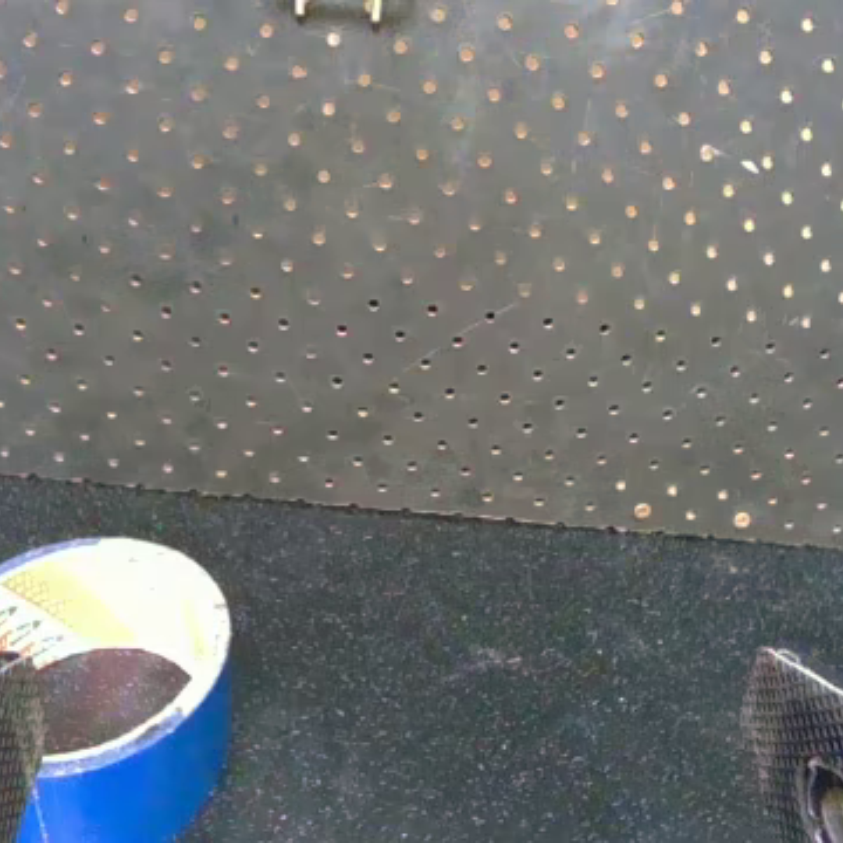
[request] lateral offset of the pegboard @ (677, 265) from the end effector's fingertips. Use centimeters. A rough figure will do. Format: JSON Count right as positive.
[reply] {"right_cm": 12}
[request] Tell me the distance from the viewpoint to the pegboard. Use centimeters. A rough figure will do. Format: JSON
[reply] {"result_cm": 33}
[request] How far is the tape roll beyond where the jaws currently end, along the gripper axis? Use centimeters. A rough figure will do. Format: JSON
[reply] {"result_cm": 14}
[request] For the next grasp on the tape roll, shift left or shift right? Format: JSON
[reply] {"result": "left"}
